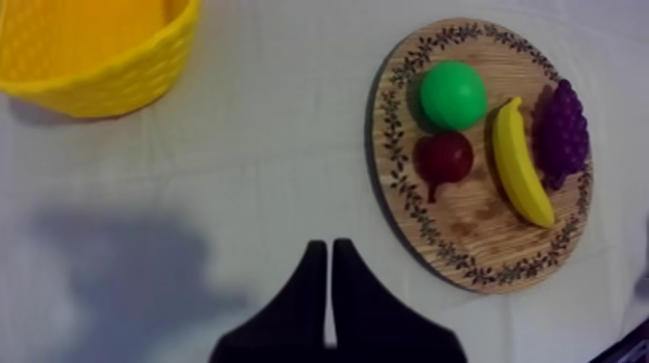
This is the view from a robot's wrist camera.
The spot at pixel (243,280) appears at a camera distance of 33 cm.
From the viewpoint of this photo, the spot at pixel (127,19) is 34 cm away.
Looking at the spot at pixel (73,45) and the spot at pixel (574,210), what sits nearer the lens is the spot at pixel (73,45).
